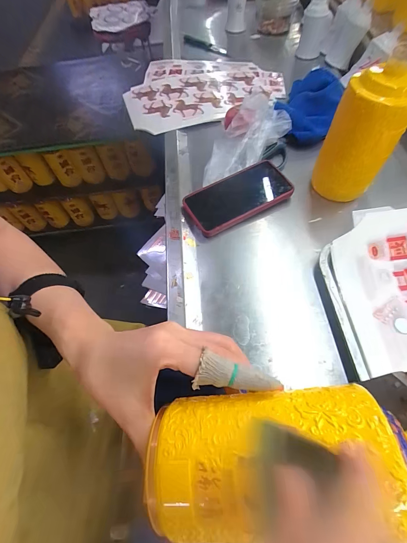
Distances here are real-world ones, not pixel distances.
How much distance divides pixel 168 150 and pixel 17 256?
34.2cm

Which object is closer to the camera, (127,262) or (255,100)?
(255,100)

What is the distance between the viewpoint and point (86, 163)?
965 millimetres

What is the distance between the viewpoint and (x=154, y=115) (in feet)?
1.834

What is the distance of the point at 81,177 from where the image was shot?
1025mm

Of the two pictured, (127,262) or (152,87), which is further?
(127,262)

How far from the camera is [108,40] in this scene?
1.417m

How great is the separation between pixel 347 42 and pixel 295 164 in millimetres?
443

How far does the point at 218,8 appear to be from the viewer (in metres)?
0.897

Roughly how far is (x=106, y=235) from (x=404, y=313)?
113.0cm

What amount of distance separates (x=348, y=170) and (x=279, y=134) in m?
0.155

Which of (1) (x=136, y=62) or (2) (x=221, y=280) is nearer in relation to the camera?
(2) (x=221, y=280)

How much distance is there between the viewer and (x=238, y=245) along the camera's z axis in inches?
15.78

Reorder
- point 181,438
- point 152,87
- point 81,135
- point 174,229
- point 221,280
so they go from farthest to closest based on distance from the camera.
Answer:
point 81,135 → point 152,87 → point 174,229 → point 221,280 → point 181,438

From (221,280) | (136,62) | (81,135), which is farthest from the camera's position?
(136,62)

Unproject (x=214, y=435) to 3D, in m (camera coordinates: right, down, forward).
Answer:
(0.007, 0.106, 0.176)

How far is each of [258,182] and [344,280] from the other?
196 millimetres

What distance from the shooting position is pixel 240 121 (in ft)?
1.497

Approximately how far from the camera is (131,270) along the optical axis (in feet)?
3.938

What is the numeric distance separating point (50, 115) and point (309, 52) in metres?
0.844

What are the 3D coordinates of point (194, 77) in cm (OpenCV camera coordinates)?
(-2.1, -44.9, 63.0)

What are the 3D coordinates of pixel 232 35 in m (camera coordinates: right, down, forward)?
(0.082, -0.682, 0.787)

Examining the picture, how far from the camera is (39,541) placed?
233 millimetres
